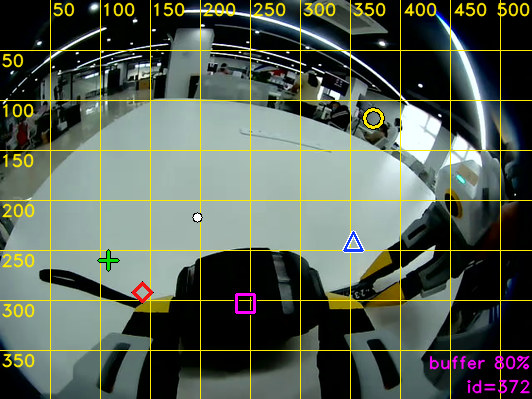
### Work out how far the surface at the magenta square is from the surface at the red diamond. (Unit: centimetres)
11.7

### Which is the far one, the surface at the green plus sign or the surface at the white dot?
surface at the white dot

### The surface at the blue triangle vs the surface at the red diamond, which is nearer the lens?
surface at the red diamond

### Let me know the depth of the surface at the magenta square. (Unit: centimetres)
6.4

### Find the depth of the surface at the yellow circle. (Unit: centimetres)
468.9

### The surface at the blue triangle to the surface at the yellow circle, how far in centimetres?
692.9

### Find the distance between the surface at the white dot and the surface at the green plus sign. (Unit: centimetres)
11.6

